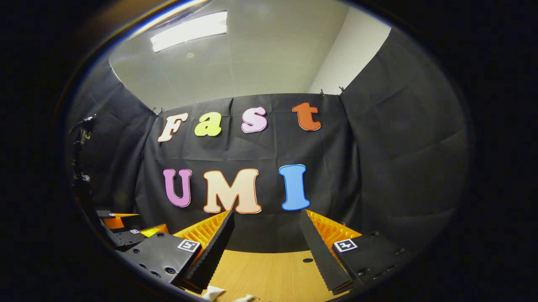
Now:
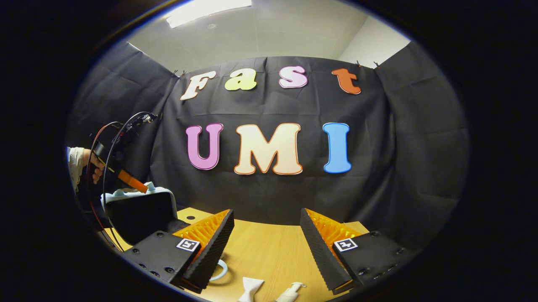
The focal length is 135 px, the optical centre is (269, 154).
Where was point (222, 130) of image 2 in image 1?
[191, 175]
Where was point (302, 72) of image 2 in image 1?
[263, 114]
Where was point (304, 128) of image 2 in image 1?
[262, 172]
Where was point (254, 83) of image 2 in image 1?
[219, 128]
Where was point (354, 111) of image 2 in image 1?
[312, 149]
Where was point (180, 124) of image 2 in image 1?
[158, 165]
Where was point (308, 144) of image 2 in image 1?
[266, 186]
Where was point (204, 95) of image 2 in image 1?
[177, 139]
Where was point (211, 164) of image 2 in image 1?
[185, 203]
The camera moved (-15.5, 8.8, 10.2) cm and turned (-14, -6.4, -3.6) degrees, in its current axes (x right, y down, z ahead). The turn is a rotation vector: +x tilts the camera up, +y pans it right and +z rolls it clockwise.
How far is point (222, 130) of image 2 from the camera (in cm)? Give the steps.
Same point in image 1: (191, 175)
Lens distortion: too large to triangulate
Depth by eye ≈ 81.2 cm
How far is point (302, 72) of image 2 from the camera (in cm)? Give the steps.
Same point in image 1: (263, 114)
Lens distortion: too large to triangulate
Depth by eye ≈ 81.1 cm
